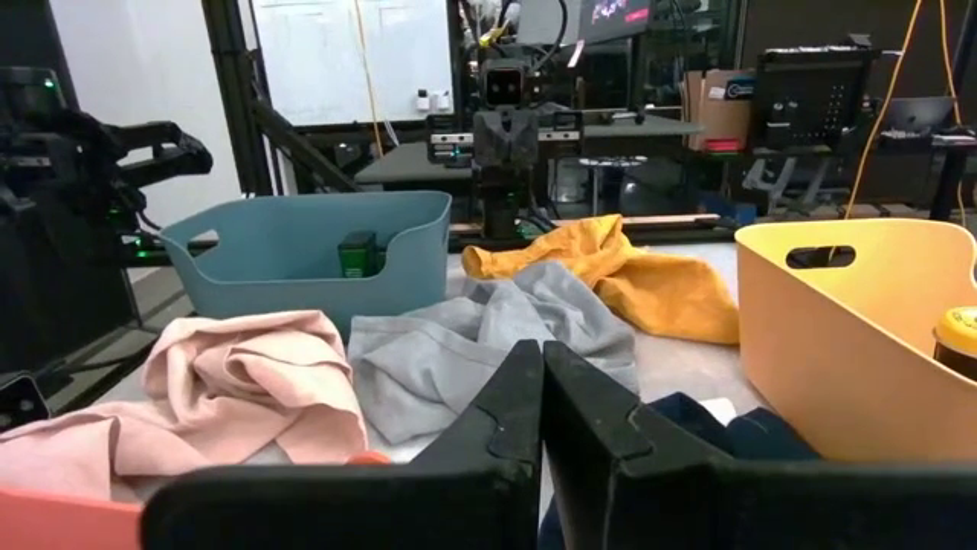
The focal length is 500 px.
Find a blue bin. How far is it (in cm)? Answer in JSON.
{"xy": [269, 269], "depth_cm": 61.2}
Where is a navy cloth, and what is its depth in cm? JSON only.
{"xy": [757, 437], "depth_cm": 32.4}
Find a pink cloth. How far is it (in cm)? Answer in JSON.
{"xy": [246, 375], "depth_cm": 35.1}
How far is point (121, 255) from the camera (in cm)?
76.6
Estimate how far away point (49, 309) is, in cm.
222.8
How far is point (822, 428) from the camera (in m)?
0.303
